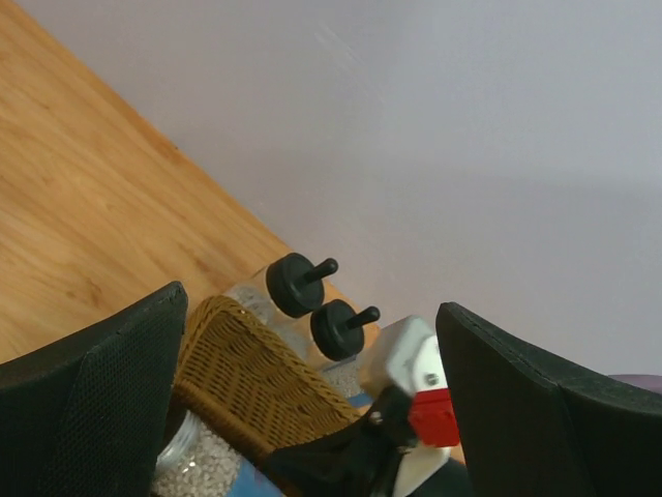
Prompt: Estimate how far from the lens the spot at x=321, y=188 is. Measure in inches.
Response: 22.8 inches

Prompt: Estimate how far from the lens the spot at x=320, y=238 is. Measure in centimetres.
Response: 63.4 centimetres

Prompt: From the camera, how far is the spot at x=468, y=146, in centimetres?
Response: 52.6 centimetres

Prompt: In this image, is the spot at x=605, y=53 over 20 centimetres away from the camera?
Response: yes

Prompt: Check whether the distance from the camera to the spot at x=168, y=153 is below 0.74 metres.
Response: yes

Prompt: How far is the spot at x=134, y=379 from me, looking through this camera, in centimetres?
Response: 9.7 centimetres

